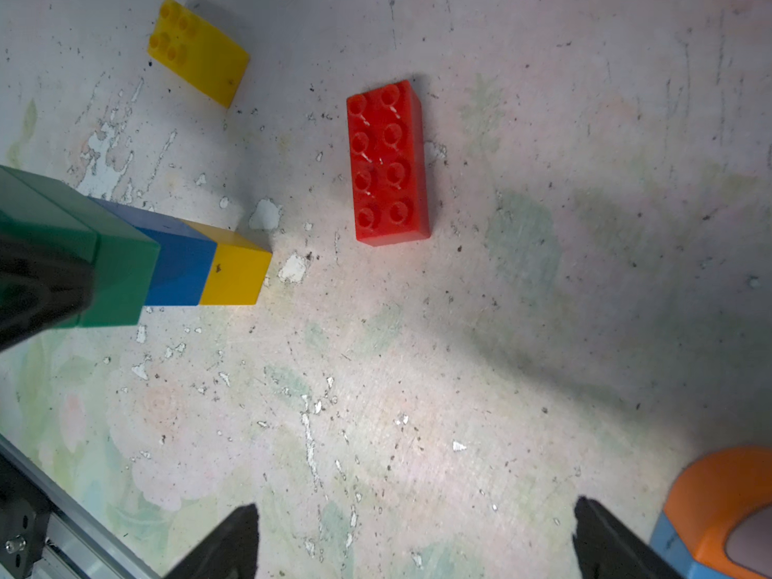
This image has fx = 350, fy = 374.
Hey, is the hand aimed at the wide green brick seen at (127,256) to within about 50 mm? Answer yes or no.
no
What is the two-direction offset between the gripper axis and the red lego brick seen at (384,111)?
left 12 mm, up 94 mm
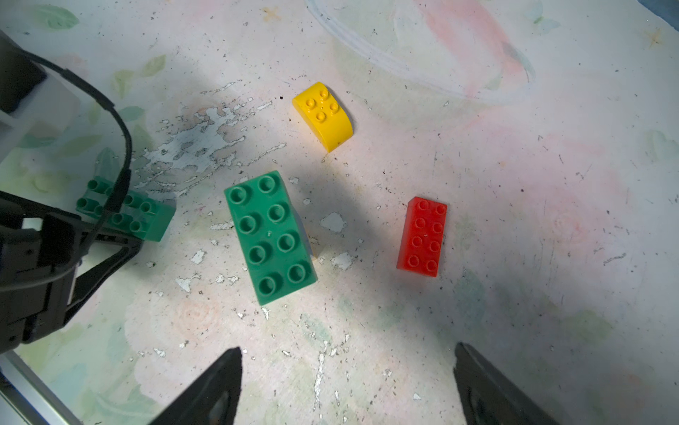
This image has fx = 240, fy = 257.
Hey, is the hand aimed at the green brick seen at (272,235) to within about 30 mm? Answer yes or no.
no
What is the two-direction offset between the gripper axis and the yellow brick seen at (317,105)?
left 27 mm, up 76 mm
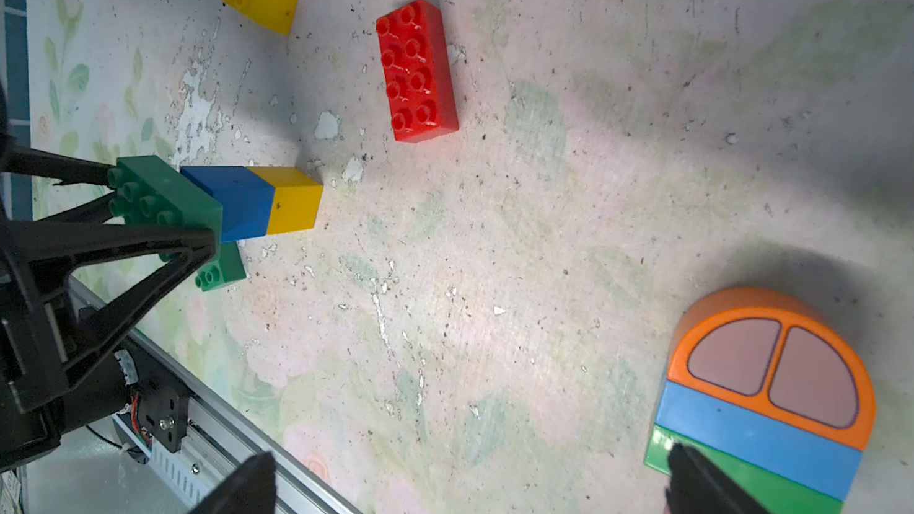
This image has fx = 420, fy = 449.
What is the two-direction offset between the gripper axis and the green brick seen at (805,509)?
right 124 mm, down 65 mm
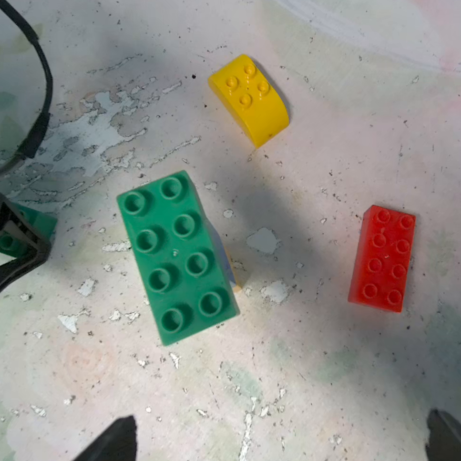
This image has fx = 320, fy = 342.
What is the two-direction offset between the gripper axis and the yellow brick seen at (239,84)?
left 27 mm, up 80 mm
